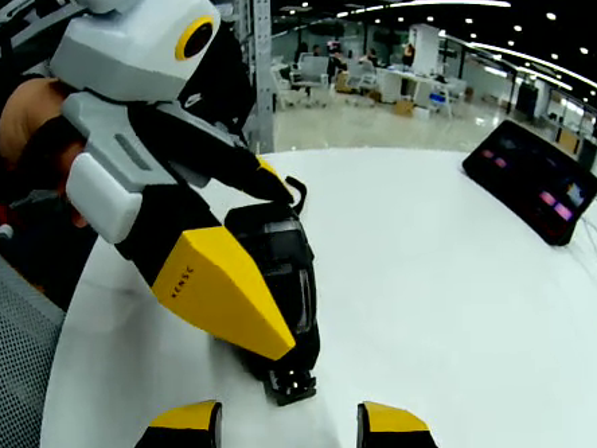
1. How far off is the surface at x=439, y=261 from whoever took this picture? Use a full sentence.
Looking through the camera, the surface at x=439, y=261 is about 248 millimeters away.
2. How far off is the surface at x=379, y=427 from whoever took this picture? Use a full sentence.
Looking through the camera, the surface at x=379, y=427 is about 73 millimeters away.
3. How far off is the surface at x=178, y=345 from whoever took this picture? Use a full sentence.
Looking through the camera, the surface at x=178, y=345 is about 177 millimeters away.
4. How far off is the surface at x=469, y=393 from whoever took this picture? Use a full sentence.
Looking through the camera, the surface at x=469, y=393 is about 140 millimeters away.
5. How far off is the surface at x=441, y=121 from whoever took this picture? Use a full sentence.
Looking through the camera, the surface at x=441, y=121 is about 3553 millimeters away.
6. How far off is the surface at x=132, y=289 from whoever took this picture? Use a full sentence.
Looking through the camera, the surface at x=132, y=289 is about 219 millimeters away.
